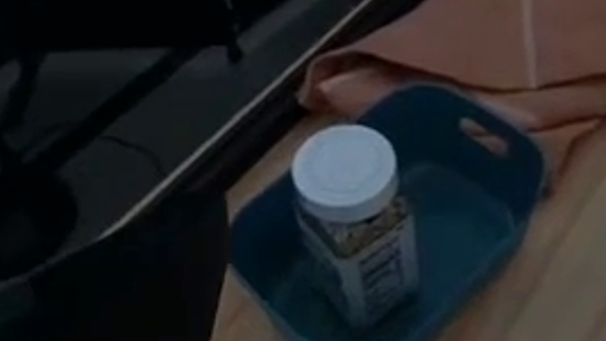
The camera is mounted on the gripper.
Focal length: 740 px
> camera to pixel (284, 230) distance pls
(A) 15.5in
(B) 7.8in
A
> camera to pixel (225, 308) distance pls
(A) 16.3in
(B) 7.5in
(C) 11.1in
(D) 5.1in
A
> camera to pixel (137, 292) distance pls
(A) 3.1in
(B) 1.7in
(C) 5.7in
A
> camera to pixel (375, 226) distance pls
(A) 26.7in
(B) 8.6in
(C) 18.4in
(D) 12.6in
D
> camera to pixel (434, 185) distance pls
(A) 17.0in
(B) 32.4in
A
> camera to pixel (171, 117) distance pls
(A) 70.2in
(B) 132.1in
A
